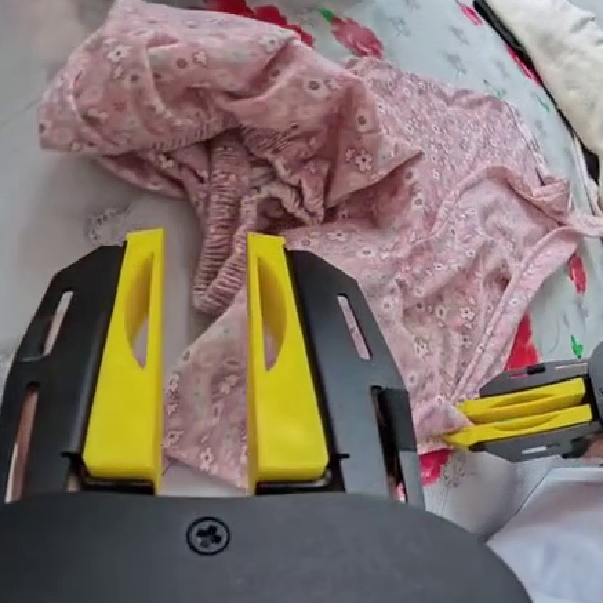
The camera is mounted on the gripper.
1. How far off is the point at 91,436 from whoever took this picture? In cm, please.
6.4 cm
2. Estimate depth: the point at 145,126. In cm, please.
20.4 cm
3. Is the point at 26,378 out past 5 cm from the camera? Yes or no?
yes
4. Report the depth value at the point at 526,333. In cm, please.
44.9 cm
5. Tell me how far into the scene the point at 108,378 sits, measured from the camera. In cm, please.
7.3 cm
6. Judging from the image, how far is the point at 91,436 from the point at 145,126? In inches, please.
7.9 in
